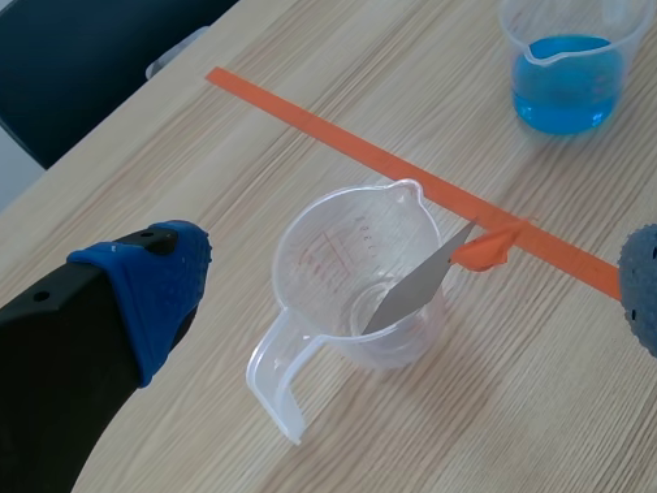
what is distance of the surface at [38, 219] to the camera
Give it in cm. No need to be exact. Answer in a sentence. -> The surface at [38, 219] sits about 50 cm away.
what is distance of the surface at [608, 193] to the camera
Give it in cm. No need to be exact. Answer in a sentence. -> The surface at [608, 193] sits about 34 cm away.
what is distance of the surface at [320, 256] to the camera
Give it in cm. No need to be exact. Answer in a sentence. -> The surface at [320, 256] sits about 31 cm away.
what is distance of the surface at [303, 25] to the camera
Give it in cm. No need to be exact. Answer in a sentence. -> The surface at [303, 25] sits about 53 cm away.
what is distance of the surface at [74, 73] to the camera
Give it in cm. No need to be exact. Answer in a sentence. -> The surface at [74, 73] sits about 61 cm away.
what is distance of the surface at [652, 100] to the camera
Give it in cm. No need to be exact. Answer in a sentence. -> The surface at [652, 100] sits about 36 cm away.
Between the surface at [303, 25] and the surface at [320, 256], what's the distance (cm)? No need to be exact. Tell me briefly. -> Just about 32 cm.
